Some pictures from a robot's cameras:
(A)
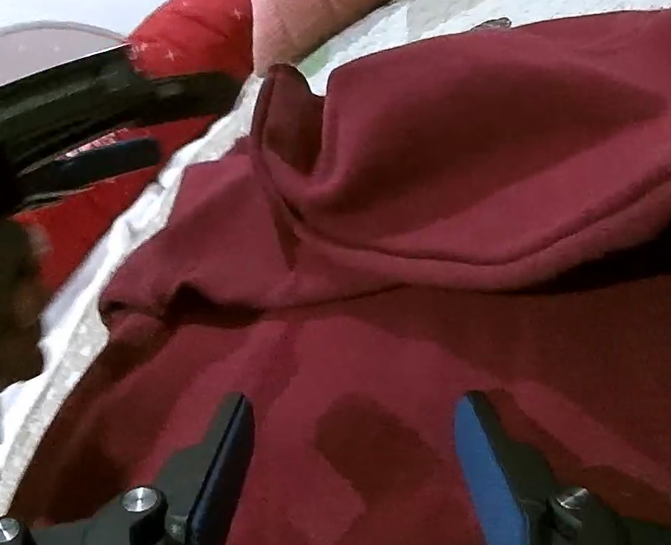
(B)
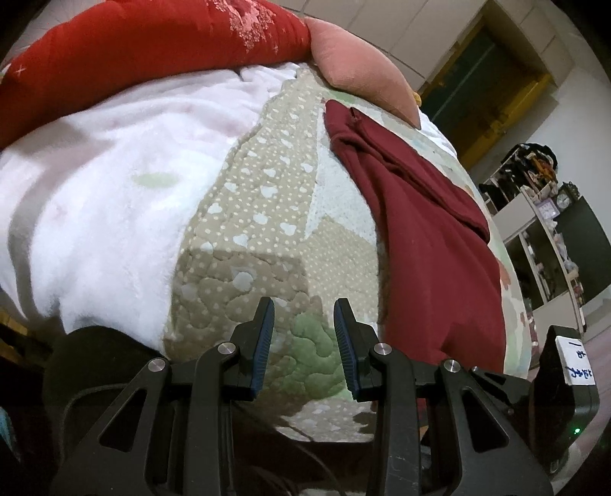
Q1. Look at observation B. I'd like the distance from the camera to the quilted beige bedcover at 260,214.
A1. approximately 190 millimetres

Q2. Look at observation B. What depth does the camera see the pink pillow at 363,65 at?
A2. approximately 461 millimetres

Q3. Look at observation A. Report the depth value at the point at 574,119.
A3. approximately 128 millimetres

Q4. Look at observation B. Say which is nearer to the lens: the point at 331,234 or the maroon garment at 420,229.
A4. the point at 331,234

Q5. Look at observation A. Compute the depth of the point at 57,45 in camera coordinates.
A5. approximately 1373 millimetres

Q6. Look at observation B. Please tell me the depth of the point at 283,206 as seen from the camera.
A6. approximately 208 millimetres

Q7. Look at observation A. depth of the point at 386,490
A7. approximately 118 millimetres

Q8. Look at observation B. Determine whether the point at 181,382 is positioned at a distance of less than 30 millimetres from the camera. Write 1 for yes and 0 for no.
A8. 0

